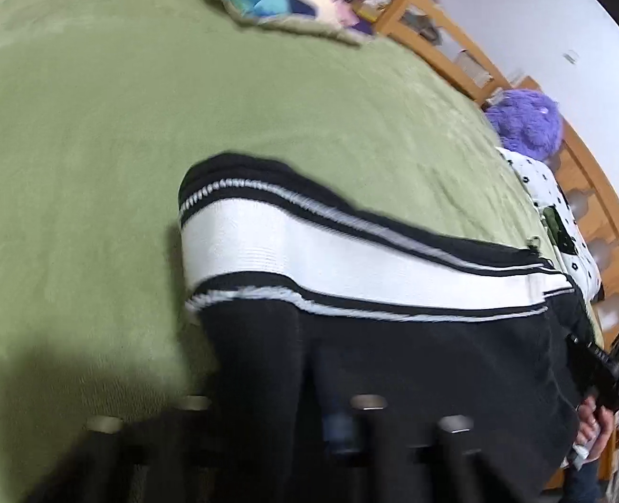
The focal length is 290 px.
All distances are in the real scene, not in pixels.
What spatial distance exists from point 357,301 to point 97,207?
0.455 ft

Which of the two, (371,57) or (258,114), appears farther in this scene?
(371,57)

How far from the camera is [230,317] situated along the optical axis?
0.286ft

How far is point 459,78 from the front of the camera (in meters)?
1.02

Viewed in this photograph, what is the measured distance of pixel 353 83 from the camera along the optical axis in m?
0.37

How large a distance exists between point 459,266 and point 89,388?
9.42 inches

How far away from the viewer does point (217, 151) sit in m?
0.17

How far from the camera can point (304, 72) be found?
0.31 metres

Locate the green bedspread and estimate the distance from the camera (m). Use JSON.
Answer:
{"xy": [46, 157], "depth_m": 0.111}

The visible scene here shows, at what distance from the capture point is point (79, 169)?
0.12 metres

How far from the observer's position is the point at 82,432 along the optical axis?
6.8 centimetres

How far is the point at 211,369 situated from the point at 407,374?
9.6cm

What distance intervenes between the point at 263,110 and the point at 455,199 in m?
0.25

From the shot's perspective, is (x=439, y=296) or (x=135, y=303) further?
(x=439, y=296)

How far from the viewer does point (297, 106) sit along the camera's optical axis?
0.830ft

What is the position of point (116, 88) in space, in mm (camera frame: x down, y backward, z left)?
(-128, -161, 141)

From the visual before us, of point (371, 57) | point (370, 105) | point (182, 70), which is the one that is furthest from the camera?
point (371, 57)

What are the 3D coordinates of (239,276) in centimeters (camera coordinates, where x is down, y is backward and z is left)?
(0.8, -9.0, 2.2)
